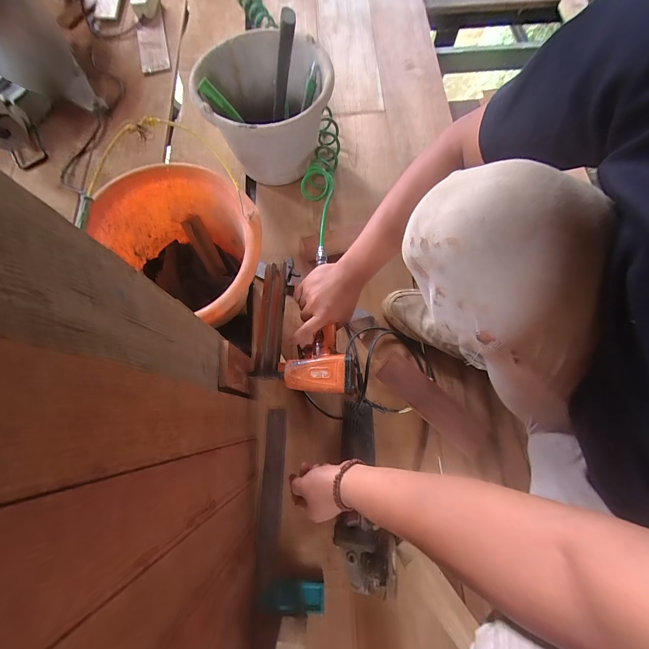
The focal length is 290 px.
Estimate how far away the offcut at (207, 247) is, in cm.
59.1
